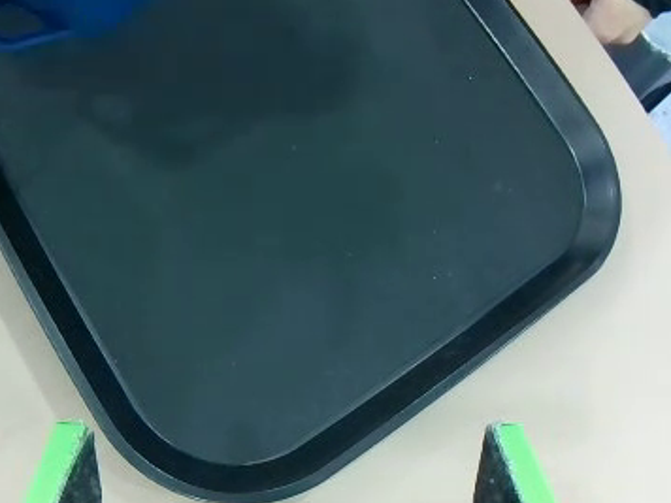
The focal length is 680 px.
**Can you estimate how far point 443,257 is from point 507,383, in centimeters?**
6.2 centimeters

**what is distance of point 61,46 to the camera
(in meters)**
0.263 meters

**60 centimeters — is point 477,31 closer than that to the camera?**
yes

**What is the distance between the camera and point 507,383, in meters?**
0.286 meters

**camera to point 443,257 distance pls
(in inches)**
11.3 inches

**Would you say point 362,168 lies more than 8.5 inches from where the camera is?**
yes

